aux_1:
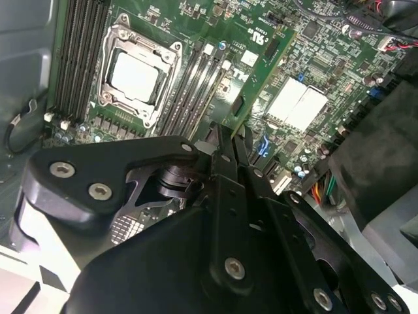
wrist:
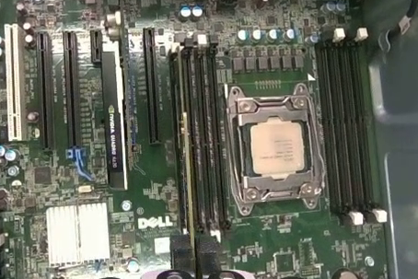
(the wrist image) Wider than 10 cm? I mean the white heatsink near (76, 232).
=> nope
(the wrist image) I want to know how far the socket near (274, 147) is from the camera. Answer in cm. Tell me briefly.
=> I'd estimate 29 cm.
